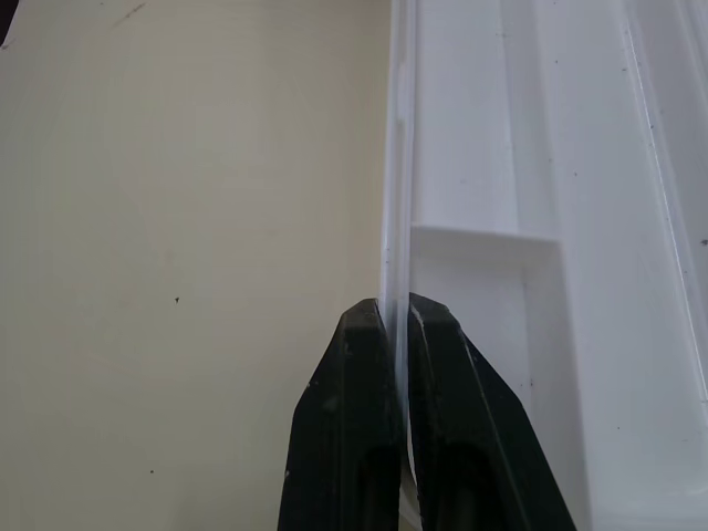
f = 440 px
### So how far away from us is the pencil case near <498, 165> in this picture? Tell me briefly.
Roughly 12.4 centimetres.

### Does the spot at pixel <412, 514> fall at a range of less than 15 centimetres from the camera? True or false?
true

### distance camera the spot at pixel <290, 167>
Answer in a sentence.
Its depth is about 13.5 centimetres.

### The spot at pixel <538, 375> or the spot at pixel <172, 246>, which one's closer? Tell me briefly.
the spot at pixel <538, 375>

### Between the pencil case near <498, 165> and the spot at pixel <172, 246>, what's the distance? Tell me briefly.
~9.7 centimetres

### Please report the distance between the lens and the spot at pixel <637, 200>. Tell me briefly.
About 12.3 centimetres from the camera.

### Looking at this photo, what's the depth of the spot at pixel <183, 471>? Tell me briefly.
Looks like 10.1 centimetres.

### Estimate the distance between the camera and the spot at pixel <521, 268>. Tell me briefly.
Estimated at 11.4 centimetres.

